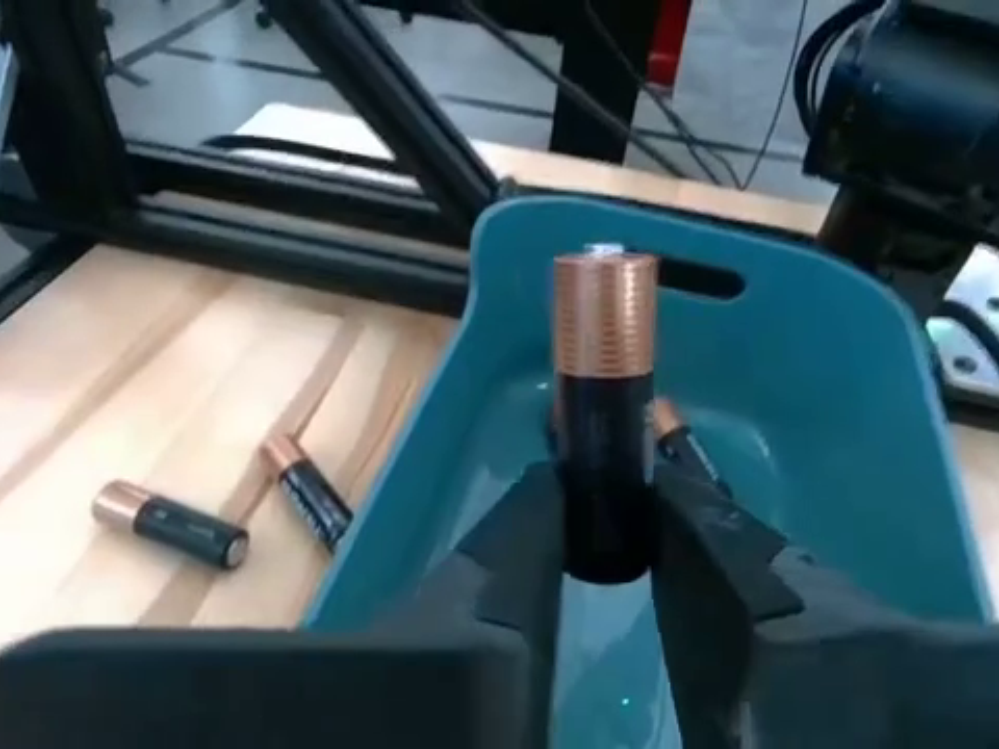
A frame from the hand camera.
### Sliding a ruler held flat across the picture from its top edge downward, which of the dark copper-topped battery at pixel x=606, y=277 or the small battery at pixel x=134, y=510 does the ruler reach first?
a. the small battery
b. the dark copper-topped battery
b.

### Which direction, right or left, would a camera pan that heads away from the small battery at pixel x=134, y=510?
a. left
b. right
b.

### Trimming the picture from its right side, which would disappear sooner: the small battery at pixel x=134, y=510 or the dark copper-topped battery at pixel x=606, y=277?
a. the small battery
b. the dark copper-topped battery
b.

